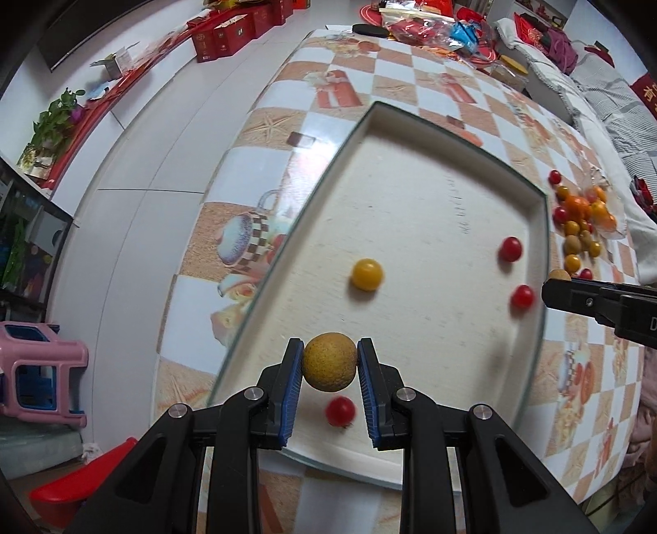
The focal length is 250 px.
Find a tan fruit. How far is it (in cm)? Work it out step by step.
Pixel: (329, 355)
Edges: (327, 391), (331, 332)
Span in pixels = √((331 - 327)² + (391 - 332)²) = 59 px
Actual span ≈ 2.7 cm
Depth = focal length · actual span / span in pixels = 250 · 2.7 / 59 = 11.4 cm
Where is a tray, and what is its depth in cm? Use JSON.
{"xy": [407, 195], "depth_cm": 20.6}
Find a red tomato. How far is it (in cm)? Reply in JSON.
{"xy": [341, 410], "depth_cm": 14.5}
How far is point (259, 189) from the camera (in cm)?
19.9
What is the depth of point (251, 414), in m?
0.067
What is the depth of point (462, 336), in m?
0.176
